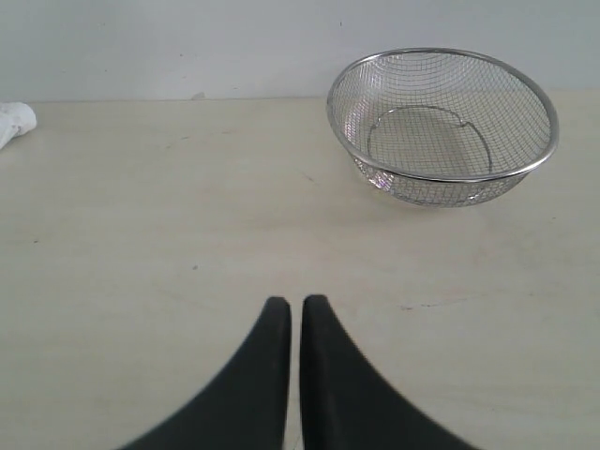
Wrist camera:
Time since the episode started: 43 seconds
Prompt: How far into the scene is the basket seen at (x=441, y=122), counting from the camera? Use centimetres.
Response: 56.8 centimetres.

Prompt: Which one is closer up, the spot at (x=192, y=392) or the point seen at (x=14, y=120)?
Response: The spot at (x=192, y=392).

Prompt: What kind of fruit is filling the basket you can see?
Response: None; the basket is empty.

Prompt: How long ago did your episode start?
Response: 43 seconds ago

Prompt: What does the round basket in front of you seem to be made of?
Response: Metal wire mesh

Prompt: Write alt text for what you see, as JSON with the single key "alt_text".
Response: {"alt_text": "An empty wire mesh basket on a pale wooden surface, with dark gripper fingers in the foreground."}

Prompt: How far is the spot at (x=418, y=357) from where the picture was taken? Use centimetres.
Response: 30.8 centimetres.

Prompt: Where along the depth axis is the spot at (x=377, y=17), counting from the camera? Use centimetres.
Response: 59.3 centimetres.

